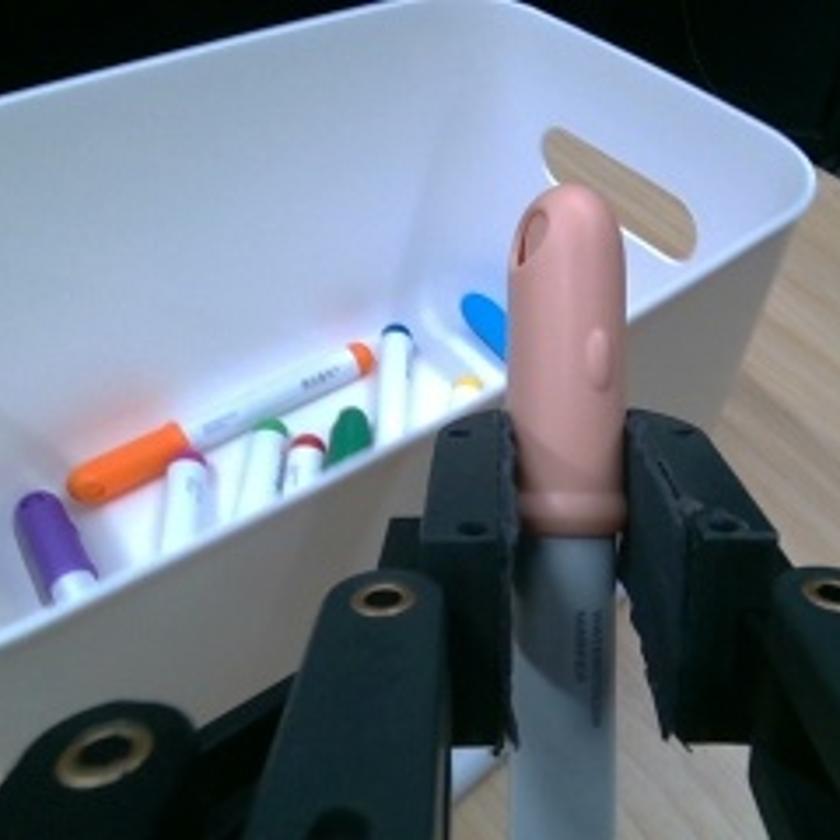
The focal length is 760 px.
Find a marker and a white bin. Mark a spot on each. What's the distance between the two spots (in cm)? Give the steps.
Marker: pixel (124, 467), depth: about 29.8 cm
White bin: pixel (78, 250), depth: about 26.1 cm
Gap in the image plane: about 7.7 cm
Depth gap = 29.8 - 26.1 = 3.7 cm
Distance = sqrt(gap in the image plane^2 + depth gap^2) = sqrt(7.7^2 + 3.7^2) = 8.5 cm
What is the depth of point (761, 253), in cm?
19.6
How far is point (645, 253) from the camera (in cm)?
28.8
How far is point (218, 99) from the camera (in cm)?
26.1
